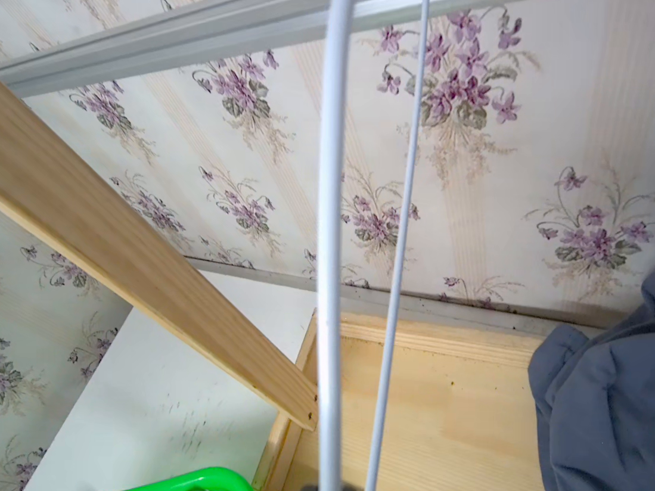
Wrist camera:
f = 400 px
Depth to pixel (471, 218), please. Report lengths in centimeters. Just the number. 43.4
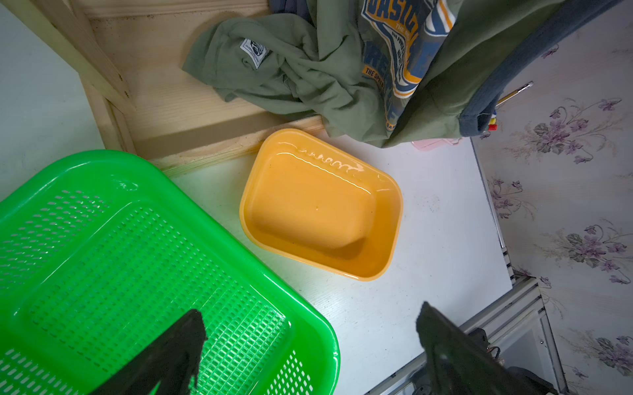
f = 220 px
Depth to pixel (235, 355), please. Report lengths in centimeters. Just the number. 32.2
